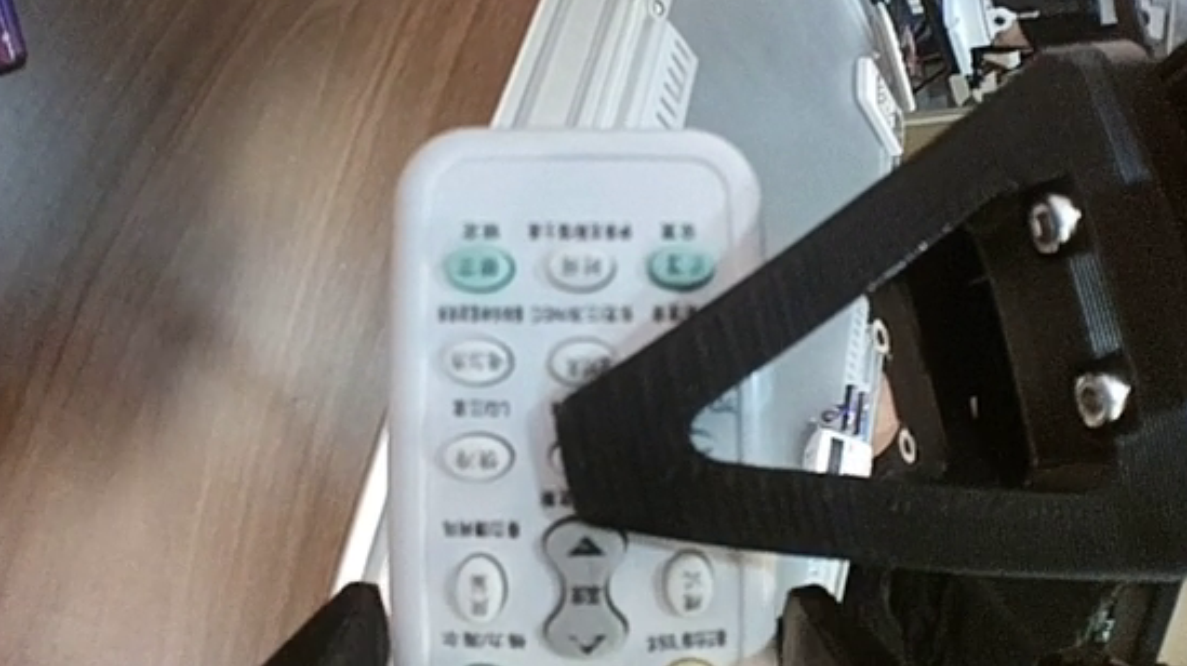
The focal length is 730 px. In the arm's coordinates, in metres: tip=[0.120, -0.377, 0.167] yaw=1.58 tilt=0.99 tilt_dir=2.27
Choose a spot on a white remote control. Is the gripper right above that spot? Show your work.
White remote control: pixel (569, 357)
Spot straight below the gripper: (583, 624)
Offset right in the image ~ -0.005 m
Offset up in the image ~ 0.038 m
Image right, in the arm's axes = (cos(yaw), sin(yaw)) = (cos(1.58), sin(1.58)) = (-0.009, 1.000)
Image up, in the arm's axes = (-sin(yaw), cos(yaw)) = (-1.000, -0.009)
Move = offset right * image right + offset up * image up = -0.005 * (-0.009, 1.000) + 0.038 * (-1.000, -0.009) = (-0.038, -0.005) m
Goal = tip + move = (0.120, -0.377) + (-0.038, -0.005) = (0.082, -0.382) m
Length of the move = sqrt((-0.038)**2 + (-0.005)**2) = 0.038 m
Lined up (within 0.02 m)? 0.038 >= 0.02, so no
